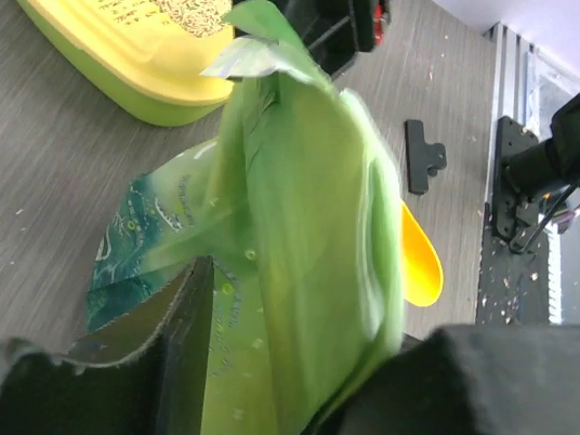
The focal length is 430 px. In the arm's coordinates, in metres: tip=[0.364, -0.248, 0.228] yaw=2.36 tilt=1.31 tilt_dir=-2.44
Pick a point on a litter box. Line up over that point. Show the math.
Litter box: pixel (140, 52)
Spot straight below the gripper: (162, 340)
Error right in the image ~ -0.047 m
Error up in the image ~ 0.182 m
Image right, in the arm's axes = (cos(yaw), sin(yaw)) = (cos(2.36), sin(2.36)) = (-0.710, 0.704)
Image up, in the arm's axes = (-sin(yaw), cos(yaw)) = (-0.704, -0.710)
Move = error right * image right + error up * image up = -0.047 * (-0.710, 0.704) + 0.182 * (-0.704, -0.710) = (-0.095, -0.162) m
New position = tip + move = (0.364, -0.248) + (-0.095, -0.162) = (0.269, -0.410) m
Length of the move = sqrt((-0.095)**2 + (-0.162)**2) = 0.188 m
Lined up before moving (within 0.02 m)? 0.188 >= 0.02, so no
